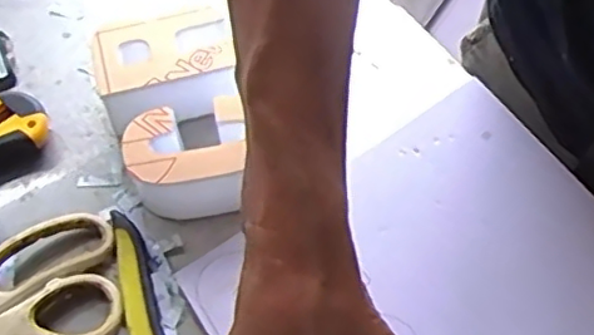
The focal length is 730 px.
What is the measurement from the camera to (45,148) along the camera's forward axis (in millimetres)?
442

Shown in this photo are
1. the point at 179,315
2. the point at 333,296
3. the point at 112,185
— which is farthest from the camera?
the point at 112,185

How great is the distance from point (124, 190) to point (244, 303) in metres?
0.175

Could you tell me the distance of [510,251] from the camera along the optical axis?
0.397 m

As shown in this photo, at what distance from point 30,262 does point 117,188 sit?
6.4cm

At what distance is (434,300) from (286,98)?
0.174m

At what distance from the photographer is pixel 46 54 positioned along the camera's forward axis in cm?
48.4

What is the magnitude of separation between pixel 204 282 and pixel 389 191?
4.56 inches

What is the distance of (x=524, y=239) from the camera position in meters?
0.400

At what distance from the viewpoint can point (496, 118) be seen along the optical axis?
1.429 ft

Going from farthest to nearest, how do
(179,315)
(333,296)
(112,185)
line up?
(112,185) → (179,315) → (333,296)

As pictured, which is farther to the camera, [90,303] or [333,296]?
[90,303]

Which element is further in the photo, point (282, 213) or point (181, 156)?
point (181, 156)

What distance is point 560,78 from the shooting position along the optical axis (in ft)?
1.299

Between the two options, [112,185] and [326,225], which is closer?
[326,225]

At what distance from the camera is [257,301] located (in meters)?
0.264

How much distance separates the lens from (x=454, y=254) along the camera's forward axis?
39.7cm

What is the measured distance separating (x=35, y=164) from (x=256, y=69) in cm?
23.0

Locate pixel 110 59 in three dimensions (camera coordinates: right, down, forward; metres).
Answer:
(-0.109, -0.063, 0.424)

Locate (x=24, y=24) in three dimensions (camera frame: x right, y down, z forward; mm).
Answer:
(-188, -99, 498)

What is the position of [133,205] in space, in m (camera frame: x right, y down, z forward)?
(-0.095, 0.022, 0.420)

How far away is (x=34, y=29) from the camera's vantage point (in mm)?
496

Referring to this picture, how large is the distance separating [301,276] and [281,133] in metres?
0.051
